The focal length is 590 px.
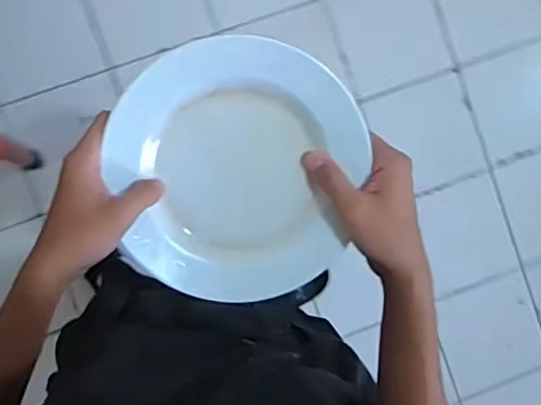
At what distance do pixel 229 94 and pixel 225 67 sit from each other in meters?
0.023

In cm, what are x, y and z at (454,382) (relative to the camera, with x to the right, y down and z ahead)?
(52.6, 51.7, 169.7)

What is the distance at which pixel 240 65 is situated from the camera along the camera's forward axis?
0.481 meters

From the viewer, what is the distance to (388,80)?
5.423ft

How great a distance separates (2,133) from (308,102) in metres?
1.248

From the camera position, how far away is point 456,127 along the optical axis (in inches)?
64.85

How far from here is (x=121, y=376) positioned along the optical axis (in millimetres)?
384

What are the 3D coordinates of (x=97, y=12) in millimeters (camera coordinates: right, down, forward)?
(-447, -490, 1495)

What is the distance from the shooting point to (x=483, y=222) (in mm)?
1670

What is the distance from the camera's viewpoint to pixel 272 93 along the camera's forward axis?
489 millimetres

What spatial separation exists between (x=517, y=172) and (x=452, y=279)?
347 mm

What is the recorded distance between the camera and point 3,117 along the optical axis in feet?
4.835

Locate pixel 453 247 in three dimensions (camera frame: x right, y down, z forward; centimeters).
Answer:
(51.8, 12.9, 167.9)

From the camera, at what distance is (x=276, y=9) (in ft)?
5.205

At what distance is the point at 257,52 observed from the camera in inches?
18.81

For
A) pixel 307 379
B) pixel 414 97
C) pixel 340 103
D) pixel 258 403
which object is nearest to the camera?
pixel 258 403

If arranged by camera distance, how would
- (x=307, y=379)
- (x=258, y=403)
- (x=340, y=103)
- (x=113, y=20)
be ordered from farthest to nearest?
(x=113, y=20)
(x=340, y=103)
(x=307, y=379)
(x=258, y=403)

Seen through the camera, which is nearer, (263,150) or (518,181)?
(263,150)

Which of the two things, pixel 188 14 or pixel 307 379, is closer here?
pixel 307 379

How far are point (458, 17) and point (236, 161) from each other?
148.4 cm

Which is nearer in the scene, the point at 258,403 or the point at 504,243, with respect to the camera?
the point at 258,403

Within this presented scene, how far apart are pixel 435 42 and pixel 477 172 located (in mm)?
378

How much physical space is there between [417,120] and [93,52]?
90.6cm
